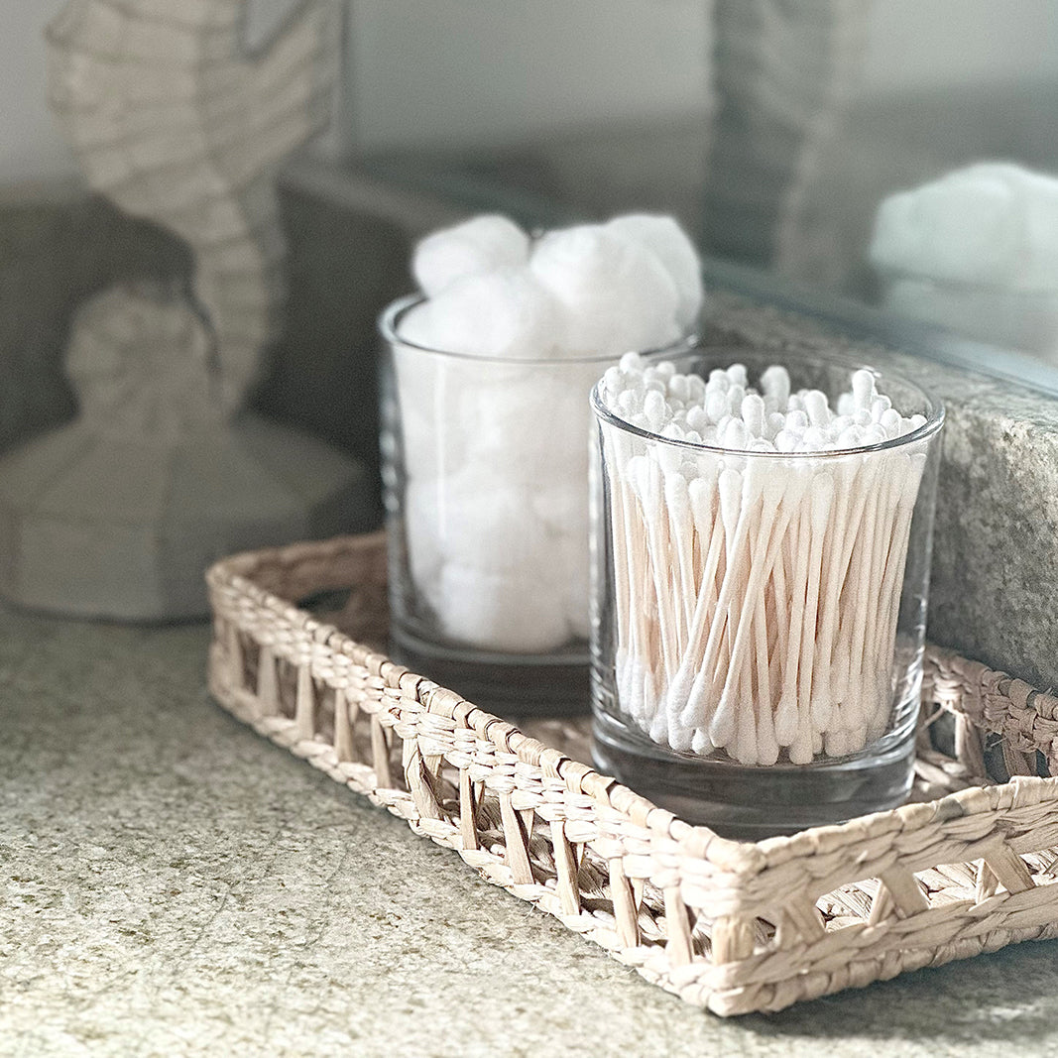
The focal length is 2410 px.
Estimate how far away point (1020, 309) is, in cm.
66.2
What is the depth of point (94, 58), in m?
0.707
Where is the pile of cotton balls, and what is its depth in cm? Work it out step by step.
Position in the image: (520, 409)
Opposite edges: (462, 644), (570, 227)
Size in pixels = sqrt((570 - 462)^2 + (644 - 227)^2) = 431 px
Real size ≈ 11.3 cm
Depth = focal length * real size / size in pixels = 2410 * 11.3 / 431 = 63.2 cm
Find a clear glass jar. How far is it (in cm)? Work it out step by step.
Position in the image: (761, 612)
Opposite edges: (740, 832), (786, 353)
Size in pixels = sqrt((786 - 740)^2 + (832 - 353)^2) = 481 px
Real size ≈ 11.3 cm
Depth = focal length * real size / size in pixels = 2410 * 11.3 / 481 = 56.6 cm
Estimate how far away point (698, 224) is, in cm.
79.8
